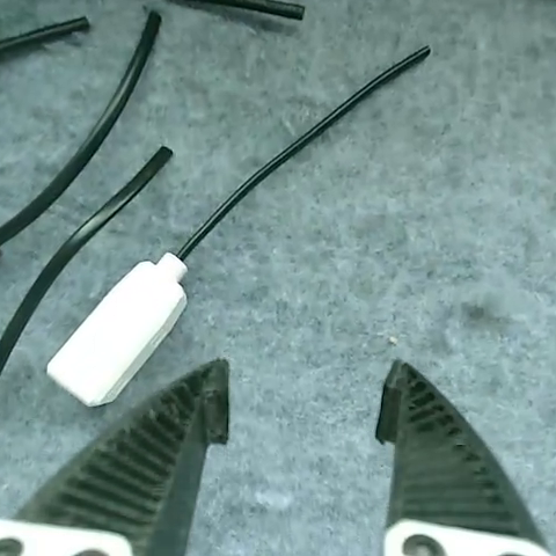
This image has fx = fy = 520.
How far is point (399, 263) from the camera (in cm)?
20.5
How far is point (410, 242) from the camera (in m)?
0.206
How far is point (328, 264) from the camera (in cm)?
20.3
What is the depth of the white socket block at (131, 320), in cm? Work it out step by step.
Physical size ≈ 5.7 cm
Endpoints: (71, 393), (181, 262)
Apparent size = √((181 - 71)² + (393 - 262)²) = 171 px
Depth = focal length · physical size / apparent size = 520 · 5.7 / 171 = 17.3 cm
